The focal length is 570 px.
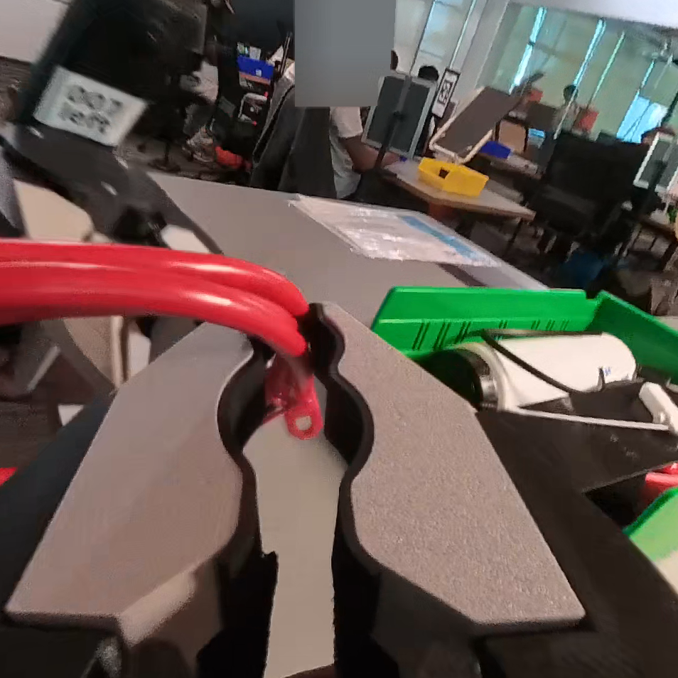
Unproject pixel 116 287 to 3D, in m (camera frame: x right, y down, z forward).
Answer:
(-0.030, -0.007, 0.076)

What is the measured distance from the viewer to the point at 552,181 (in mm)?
4216

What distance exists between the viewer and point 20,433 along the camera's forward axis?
1.27 meters

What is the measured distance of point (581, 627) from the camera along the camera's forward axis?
66mm

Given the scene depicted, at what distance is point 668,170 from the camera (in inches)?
145.05

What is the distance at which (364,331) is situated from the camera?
0.387ft

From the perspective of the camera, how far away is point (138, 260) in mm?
82

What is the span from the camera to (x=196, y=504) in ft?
0.25

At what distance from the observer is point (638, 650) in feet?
0.21

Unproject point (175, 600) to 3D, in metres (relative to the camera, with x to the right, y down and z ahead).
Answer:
(-0.019, 0.030, 0.065)

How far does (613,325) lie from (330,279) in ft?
0.99

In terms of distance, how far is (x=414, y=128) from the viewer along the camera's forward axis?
7.961ft

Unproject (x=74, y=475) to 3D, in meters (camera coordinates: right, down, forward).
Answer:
(-0.038, 0.020, 0.079)
